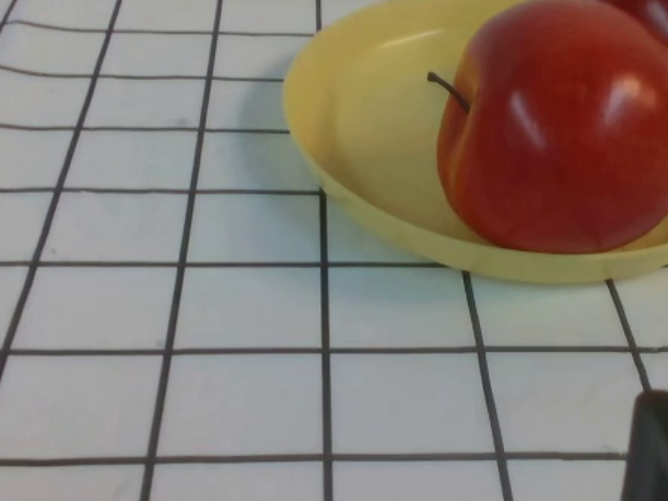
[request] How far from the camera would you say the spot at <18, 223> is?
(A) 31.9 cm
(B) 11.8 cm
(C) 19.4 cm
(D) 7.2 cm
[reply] (A)
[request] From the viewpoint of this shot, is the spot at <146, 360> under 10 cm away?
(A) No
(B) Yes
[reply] (A)
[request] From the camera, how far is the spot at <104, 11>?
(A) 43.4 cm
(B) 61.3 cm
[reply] (A)
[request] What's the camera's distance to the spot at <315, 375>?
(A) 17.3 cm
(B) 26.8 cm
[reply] (B)
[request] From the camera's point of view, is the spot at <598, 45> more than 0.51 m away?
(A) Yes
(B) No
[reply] (B)
